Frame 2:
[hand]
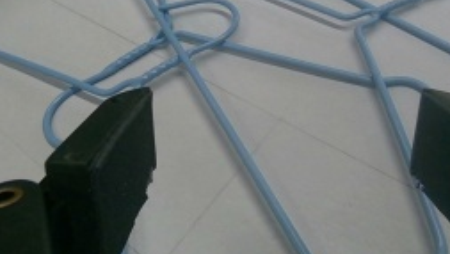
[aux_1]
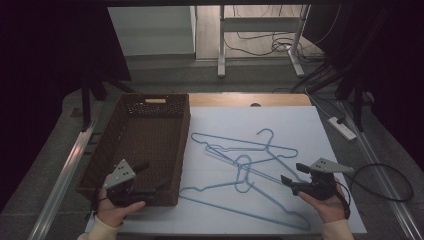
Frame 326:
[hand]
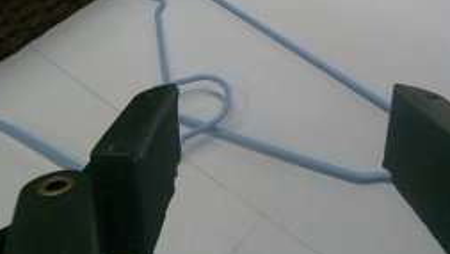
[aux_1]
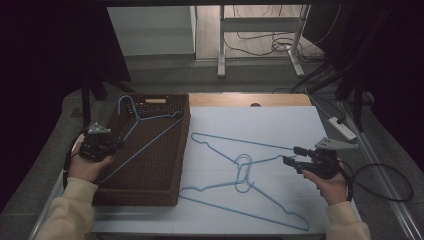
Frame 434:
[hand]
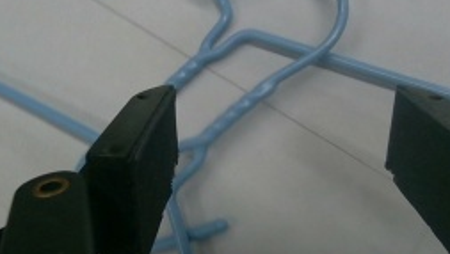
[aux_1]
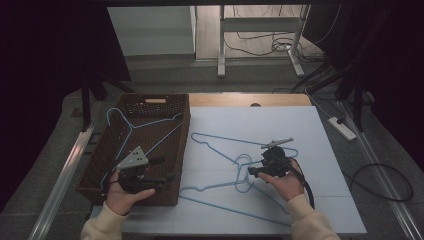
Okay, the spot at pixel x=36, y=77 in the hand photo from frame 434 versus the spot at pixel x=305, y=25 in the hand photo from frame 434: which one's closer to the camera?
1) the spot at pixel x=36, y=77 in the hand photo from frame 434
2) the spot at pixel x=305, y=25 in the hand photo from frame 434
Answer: 2
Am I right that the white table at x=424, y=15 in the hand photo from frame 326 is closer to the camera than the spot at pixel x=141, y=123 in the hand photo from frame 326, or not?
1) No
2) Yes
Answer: 1
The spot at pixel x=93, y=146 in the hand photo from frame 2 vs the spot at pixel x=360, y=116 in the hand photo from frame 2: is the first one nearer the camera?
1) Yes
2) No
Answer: 1
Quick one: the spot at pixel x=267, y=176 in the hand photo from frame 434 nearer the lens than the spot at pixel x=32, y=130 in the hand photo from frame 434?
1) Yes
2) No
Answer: 1
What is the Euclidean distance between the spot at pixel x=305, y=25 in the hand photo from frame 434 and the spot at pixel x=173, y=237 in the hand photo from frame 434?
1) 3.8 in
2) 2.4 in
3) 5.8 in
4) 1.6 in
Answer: 1
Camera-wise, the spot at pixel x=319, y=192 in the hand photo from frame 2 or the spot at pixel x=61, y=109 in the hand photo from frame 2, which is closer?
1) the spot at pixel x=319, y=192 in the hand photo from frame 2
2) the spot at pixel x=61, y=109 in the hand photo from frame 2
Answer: 1
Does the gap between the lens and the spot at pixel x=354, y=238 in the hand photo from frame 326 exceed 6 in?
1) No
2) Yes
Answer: 2
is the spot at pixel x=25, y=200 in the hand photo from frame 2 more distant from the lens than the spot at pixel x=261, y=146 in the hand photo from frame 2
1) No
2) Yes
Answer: 1
